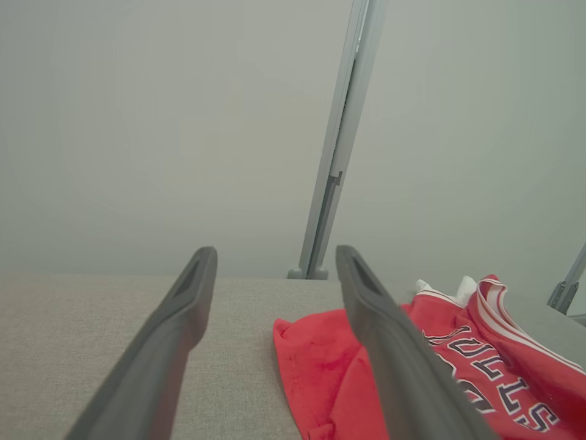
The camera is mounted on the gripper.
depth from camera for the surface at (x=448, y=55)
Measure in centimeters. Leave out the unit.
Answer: 68.9
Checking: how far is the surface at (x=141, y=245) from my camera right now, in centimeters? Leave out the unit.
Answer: 65.8
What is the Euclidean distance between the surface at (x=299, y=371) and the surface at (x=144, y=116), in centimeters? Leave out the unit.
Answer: 53.2
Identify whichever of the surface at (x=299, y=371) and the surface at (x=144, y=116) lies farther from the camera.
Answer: surface at (x=144, y=116)
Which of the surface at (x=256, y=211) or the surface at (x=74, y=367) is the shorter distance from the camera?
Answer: surface at (x=74, y=367)
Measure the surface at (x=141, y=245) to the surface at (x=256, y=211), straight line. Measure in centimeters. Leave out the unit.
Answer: 26.6
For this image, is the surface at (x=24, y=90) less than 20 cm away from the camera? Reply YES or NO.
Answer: NO
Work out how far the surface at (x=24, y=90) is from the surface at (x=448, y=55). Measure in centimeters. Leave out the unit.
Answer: 86.6
